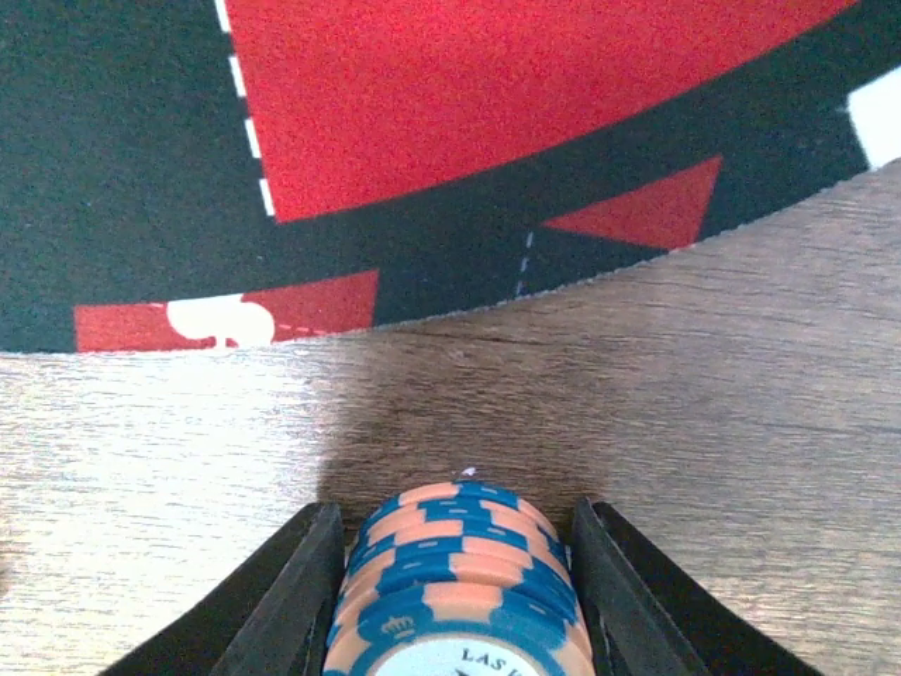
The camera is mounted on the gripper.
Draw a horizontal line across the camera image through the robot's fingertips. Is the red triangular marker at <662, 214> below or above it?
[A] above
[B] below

A

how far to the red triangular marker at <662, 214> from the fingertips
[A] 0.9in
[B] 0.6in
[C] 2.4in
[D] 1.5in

C

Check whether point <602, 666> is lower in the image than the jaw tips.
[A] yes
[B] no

A

